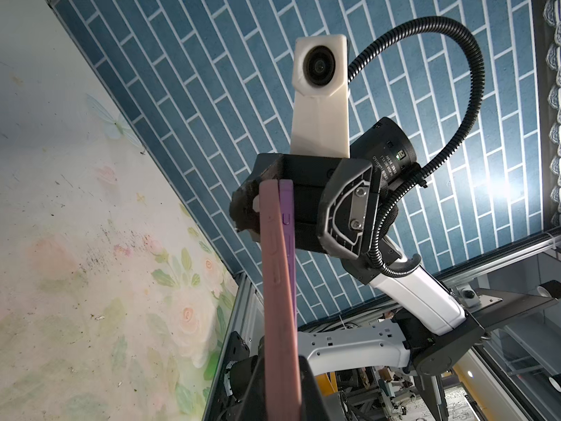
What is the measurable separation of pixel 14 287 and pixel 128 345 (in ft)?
0.440

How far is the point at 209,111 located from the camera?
22.72 inches

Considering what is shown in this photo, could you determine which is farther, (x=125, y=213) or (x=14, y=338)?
(x=125, y=213)

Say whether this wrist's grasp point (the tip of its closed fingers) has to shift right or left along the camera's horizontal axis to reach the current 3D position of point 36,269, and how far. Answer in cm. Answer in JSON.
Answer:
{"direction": "left", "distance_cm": 26.5}

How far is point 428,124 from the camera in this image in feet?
1.873

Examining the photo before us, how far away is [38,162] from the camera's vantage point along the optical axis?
0.310 metres

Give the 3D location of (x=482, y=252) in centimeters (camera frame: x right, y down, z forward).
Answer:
(59.1, 11.6, 68.2)

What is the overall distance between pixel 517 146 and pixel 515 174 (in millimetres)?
67

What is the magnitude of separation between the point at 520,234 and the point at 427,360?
21.94 inches

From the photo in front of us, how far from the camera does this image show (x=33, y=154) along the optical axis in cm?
30.9

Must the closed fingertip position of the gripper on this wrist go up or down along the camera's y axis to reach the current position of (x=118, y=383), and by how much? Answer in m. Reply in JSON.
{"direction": "down", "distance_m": 0.136}

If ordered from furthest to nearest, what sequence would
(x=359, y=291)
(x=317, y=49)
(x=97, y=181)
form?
(x=359, y=291), (x=97, y=181), (x=317, y=49)

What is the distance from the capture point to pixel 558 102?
546mm

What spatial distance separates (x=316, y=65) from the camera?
14.9 cm

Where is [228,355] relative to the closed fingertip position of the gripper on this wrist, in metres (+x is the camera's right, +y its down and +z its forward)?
(-0.105, 0.220, 0.372)

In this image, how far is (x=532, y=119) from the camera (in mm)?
561

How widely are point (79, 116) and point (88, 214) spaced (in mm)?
178

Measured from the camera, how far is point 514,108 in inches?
21.80

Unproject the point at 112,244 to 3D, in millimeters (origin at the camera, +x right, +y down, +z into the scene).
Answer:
(-252, 48, 350)

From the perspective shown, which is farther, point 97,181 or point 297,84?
point 97,181

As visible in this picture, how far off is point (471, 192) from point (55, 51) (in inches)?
36.68

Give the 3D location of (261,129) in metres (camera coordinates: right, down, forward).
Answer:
(-0.048, -0.178, 0.586)

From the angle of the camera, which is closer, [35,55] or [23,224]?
[23,224]

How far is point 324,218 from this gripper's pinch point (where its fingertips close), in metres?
0.083

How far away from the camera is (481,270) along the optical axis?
670mm

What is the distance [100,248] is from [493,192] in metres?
0.867

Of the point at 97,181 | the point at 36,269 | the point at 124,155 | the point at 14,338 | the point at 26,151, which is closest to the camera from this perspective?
the point at 14,338
